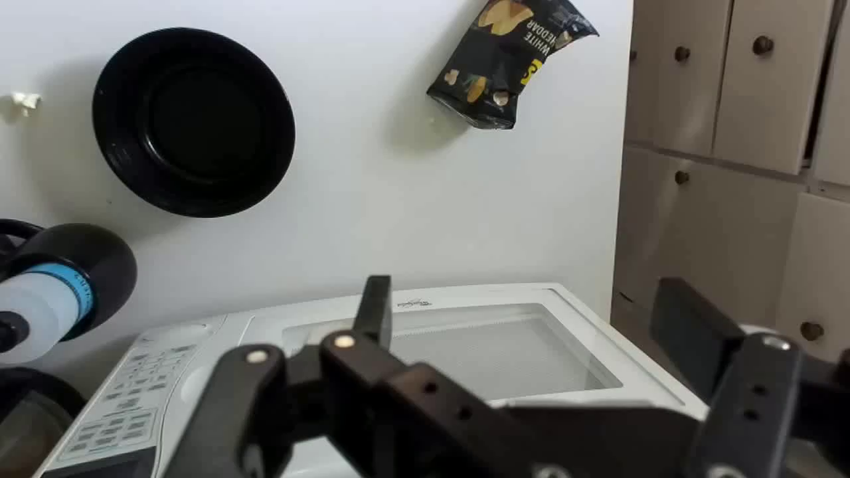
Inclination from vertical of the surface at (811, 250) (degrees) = 3
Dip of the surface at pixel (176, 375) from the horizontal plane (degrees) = 88
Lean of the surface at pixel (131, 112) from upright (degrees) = 28
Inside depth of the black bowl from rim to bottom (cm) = 6
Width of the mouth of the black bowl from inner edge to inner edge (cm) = 17
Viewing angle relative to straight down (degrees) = 22
